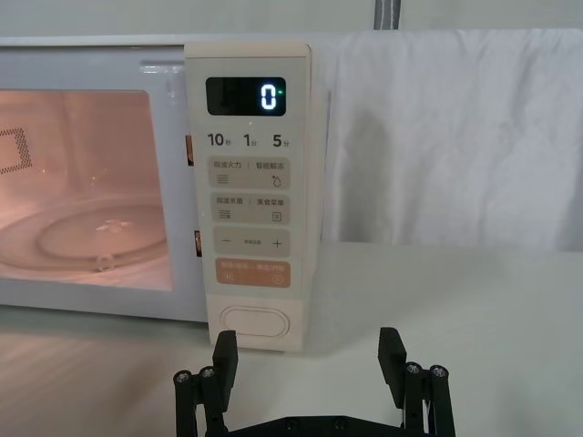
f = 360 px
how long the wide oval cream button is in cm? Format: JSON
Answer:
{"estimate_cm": 6}
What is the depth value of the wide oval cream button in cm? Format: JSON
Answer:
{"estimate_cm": 30}
